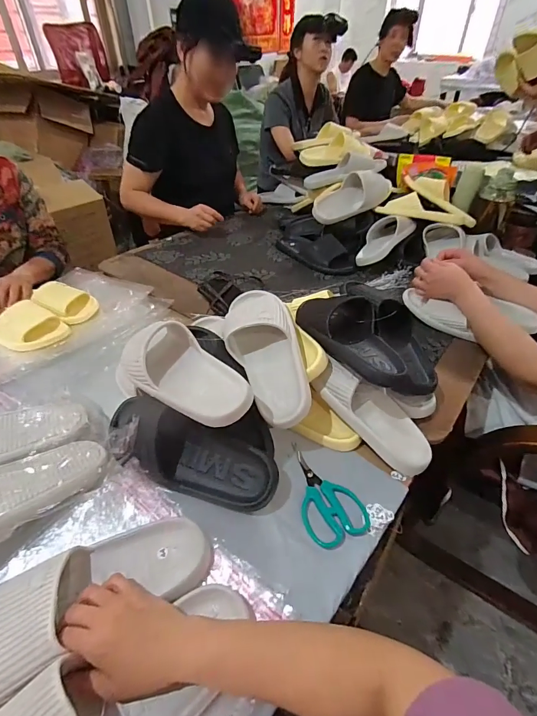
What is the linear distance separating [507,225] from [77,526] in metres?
1.49

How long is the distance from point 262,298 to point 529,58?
125.0 cm

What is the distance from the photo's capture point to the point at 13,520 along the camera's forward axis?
0.43 m

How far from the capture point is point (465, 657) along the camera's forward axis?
0.96 metres

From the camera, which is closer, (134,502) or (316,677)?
(316,677)

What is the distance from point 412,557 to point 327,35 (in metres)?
2.11

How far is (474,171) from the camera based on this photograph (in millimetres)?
1199

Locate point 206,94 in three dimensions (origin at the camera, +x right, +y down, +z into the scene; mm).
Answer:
(-196, -833, 1140)

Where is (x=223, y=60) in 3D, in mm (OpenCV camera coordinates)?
(-131, -872, 1059)

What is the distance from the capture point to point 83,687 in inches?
12.93

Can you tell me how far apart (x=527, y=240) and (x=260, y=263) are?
3.026 ft

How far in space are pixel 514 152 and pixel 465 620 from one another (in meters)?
1.90

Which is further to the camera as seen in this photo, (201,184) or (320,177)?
(201,184)

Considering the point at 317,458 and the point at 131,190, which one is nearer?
the point at 317,458

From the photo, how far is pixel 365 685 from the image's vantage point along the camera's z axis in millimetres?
304

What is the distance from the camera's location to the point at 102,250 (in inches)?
84.86

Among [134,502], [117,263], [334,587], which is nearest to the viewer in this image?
[334,587]

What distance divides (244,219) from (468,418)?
1.00 metres

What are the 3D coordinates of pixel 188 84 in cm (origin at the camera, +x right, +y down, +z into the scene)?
(-25.6, -87.6, 115.7)

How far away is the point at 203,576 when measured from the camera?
43.1cm

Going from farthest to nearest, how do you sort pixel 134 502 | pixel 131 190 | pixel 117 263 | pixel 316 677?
pixel 131 190 > pixel 117 263 > pixel 134 502 > pixel 316 677

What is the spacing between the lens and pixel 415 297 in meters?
0.89

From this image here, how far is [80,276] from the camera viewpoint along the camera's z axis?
103.3 centimetres
